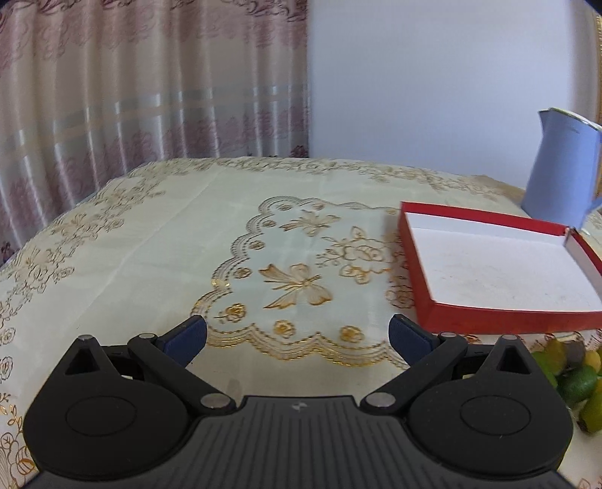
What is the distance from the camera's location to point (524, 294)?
23.3cm

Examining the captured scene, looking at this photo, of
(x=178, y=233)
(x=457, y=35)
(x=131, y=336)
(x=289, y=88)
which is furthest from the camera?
(x=289, y=88)

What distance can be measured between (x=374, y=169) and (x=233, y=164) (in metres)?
0.297

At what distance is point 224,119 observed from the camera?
35.11 inches

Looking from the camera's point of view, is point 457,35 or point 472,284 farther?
point 457,35

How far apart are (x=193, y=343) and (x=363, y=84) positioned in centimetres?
122.4

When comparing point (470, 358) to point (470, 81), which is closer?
point (470, 358)

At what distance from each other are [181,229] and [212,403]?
324 millimetres

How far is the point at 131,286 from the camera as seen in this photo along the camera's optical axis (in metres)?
0.250

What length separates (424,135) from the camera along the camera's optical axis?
0.999 meters

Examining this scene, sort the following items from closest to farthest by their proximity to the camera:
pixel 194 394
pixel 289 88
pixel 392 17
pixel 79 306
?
1. pixel 194 394
2. pixel 79 306
3. pixel 392 17
4. pixel 289 88

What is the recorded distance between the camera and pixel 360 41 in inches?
36.56

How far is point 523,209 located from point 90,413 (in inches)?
25.53

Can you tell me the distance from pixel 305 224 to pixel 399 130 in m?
0.934

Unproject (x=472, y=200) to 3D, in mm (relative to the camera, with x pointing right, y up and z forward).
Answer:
(325, 93, 449)

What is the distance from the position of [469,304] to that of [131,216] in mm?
460

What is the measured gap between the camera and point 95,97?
53.1cm

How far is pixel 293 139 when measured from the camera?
51.05 inches

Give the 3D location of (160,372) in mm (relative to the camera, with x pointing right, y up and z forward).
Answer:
(-40, -35, 68)

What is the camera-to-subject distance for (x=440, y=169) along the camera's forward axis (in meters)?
1.028

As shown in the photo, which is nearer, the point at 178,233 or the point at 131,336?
the point at 131,336

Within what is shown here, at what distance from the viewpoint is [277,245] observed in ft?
1.033

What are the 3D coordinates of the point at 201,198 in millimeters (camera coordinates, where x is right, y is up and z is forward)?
(-157, 83, 430)
